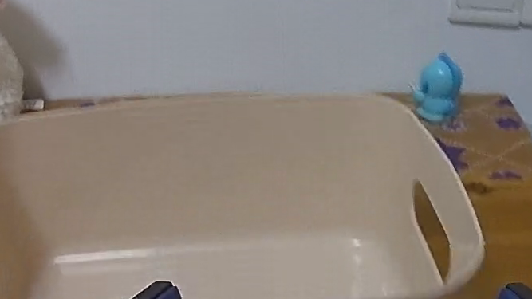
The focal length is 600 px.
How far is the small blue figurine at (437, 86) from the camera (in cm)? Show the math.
Real span ~ 7.3 cm
Opposite edges: (432, 121), (443, 53)
Apparent span = sqrt((443 - 432)**2 + (121 - 53)**2) = 69 px
Depth = focal length * real span / apparent span = 600 * 7.3 / 69 = 63.5 cm
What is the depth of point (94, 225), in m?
0.41
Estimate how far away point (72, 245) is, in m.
0.41
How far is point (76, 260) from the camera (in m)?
0.41
